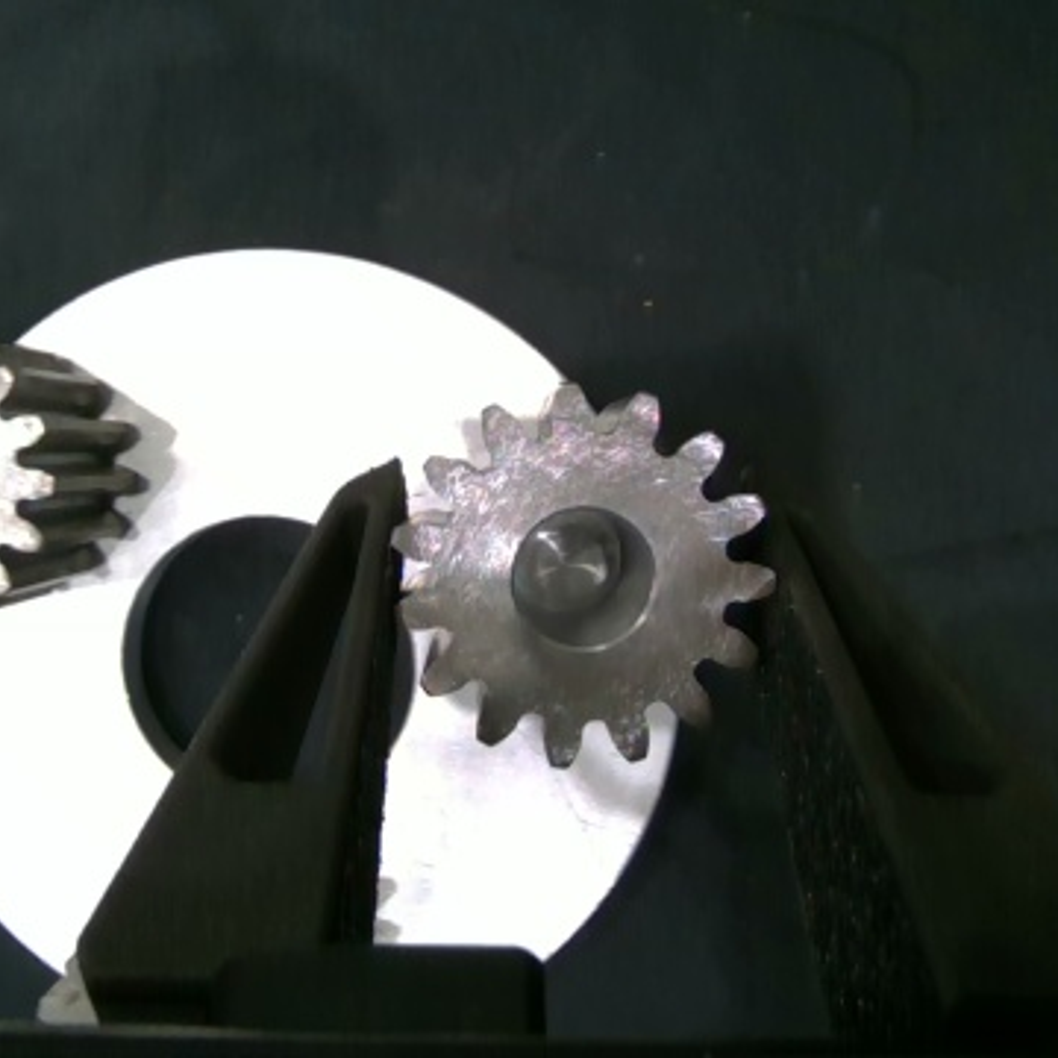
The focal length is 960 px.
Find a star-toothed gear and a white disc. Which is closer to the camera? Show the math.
Star-toothed gear: pixel (577, 586), depth ≈ 10.6 cm
White disc: pixel (321, 368), depth ≈ 15.7 cm
Compare the depths: 10.6 < 15.7
Closer to the camera: star-toothed gear
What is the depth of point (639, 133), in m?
0.158
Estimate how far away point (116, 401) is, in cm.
15.9
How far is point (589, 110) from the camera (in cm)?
15.8
